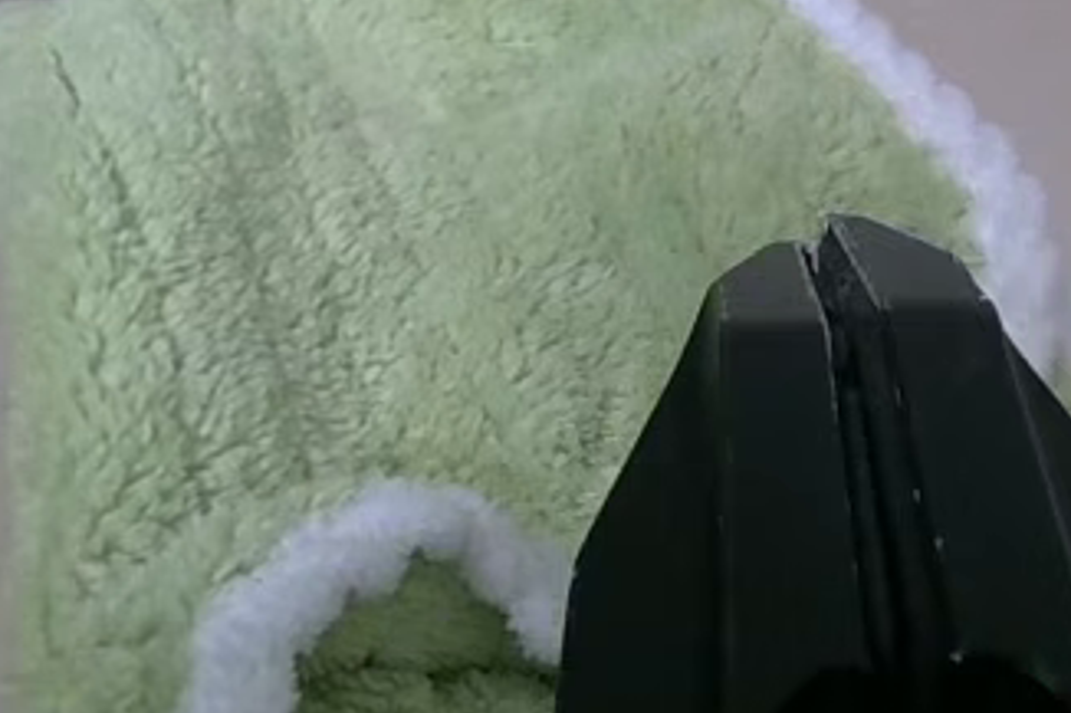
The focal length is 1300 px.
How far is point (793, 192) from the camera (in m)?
0.130
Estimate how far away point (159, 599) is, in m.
0.097
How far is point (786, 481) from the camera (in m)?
0.065
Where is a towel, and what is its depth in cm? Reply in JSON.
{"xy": [372, 192], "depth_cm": 14.2}
